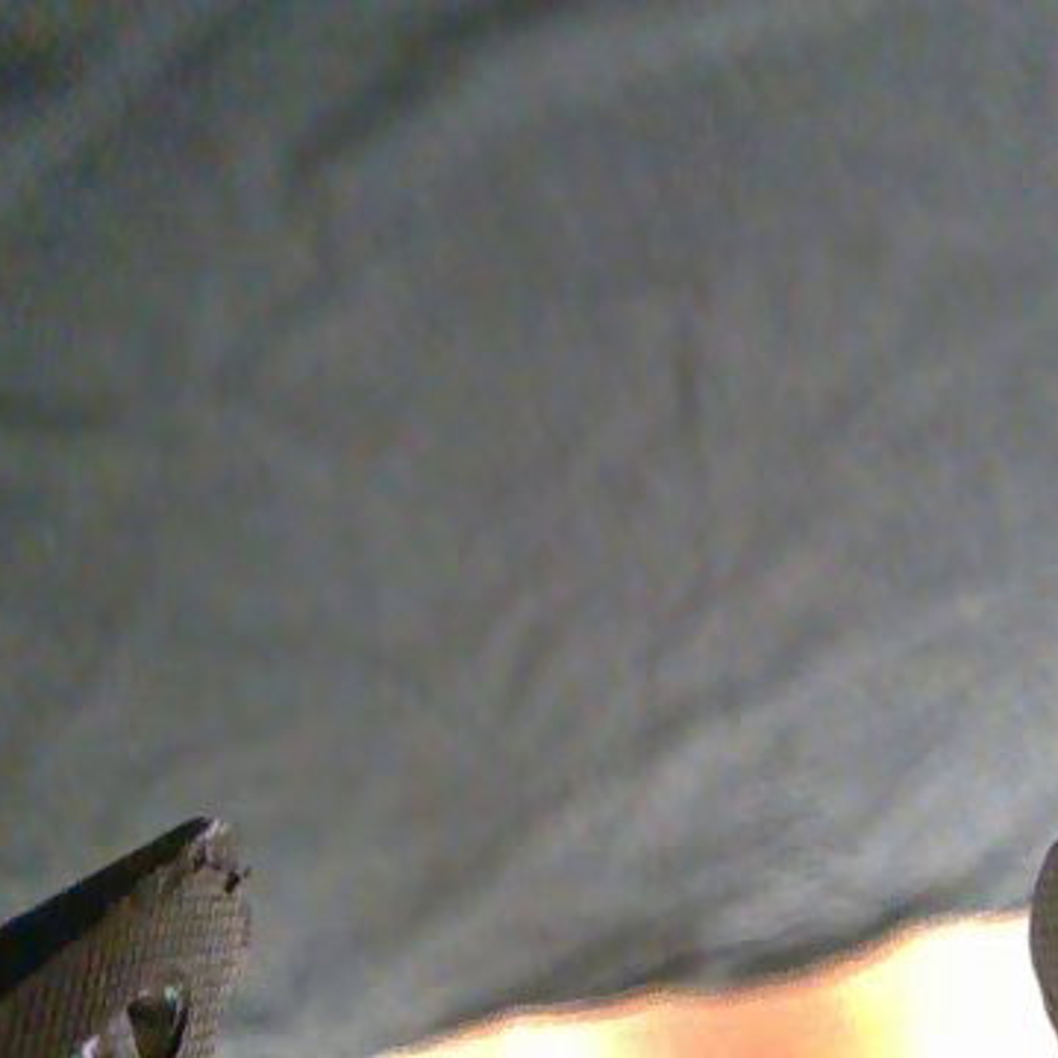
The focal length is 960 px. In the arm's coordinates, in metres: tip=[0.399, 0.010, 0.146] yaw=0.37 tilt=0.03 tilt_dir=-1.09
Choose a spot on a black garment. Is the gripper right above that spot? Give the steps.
Black garment: pixel (551, 451)
Spot straight below the gripper: (639, 389)
Error right in the picture ≈ -0.022 m
Error up in the picture ≈ -0.016 m
Picture right, in the arm's axes = (cos(yaw), sin(yaw)) = (cos(0.37), sin(0.37)) = (0.932, 0.362)
Picture up, in the arm's axes = (-sin(yaw), cos(yaw)) = (-0.362, 0.932)
Move = error right × picture right + error up × picture up = -0.022 × (0.932, 0.362) + (-0.016) × (-0.362, 0.932) = (-0.015, -0.023) m
Goal = tip + move = (0.399, 0.010) + (-0.015, -0.023) = (0.384, -0.013) m
Length of the move = √((-0.015)² + (-0.023)²) = 0.027 m
Lined up (within 0.02 m)? 0.027 ≥ 0.02, so no
